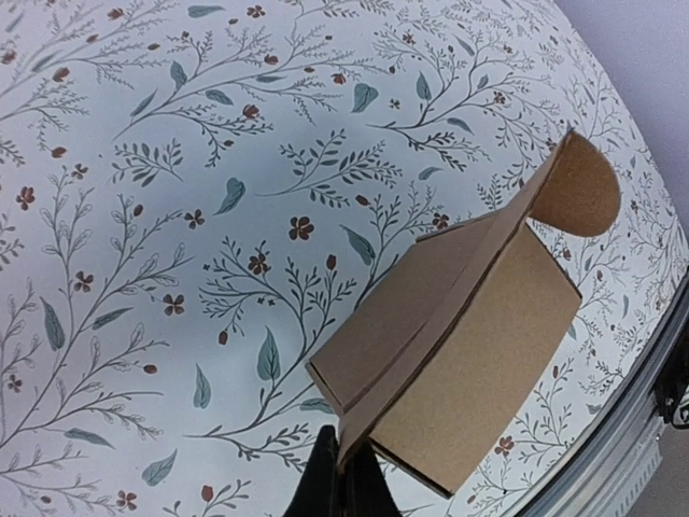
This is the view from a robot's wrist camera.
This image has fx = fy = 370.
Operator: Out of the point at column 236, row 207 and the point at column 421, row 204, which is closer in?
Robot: In the depth comparison of the point at column 236, row 207 and the point at column 421, row 204, the closer one is the point at column 236, row 207.
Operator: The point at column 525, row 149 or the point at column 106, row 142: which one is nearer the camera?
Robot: In the comparison between the point at column 525, row 149 and the point at column 106, row 142, the closer to the camera is the point at column 106, row 142.
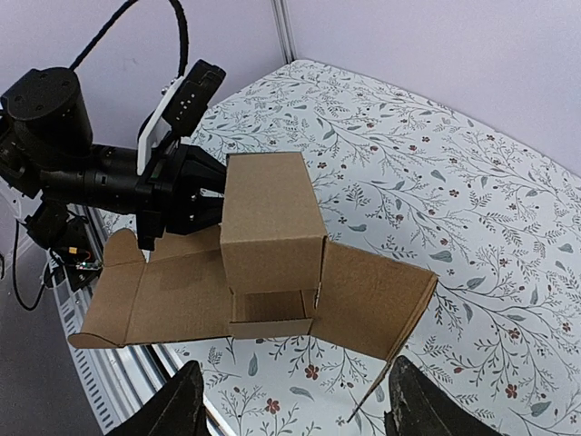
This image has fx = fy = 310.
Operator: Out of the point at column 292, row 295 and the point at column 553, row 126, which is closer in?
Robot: In the depth comparison of the point at column 292, row 295 and the point at column 553, row 126, the closer one is the point at column 292, row 295.
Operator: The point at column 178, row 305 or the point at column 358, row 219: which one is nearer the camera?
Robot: In the comparison between the point at column 178, row 305 and the point at column 358, row 219, the closer to the camera is the point at column 178, row 305.
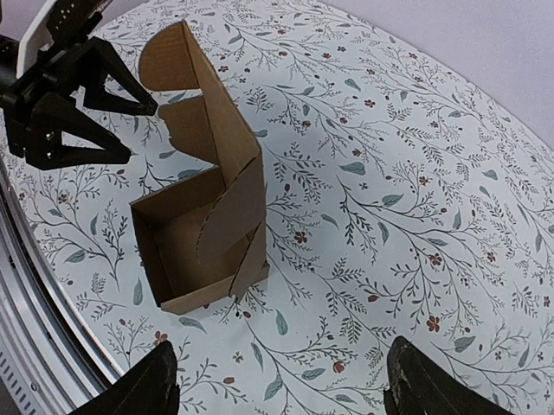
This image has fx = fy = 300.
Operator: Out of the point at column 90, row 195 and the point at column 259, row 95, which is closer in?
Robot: In the depth comparison of the point at column 90, row 195 and the point at column 259, row 95, the closer one is the point at column 90, row 195.
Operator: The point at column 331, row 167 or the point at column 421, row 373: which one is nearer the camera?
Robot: In the comparison between the point at column 331, row 167 and the point at column 421, row 373, the closer to the camera is the point at column 421, row 373.
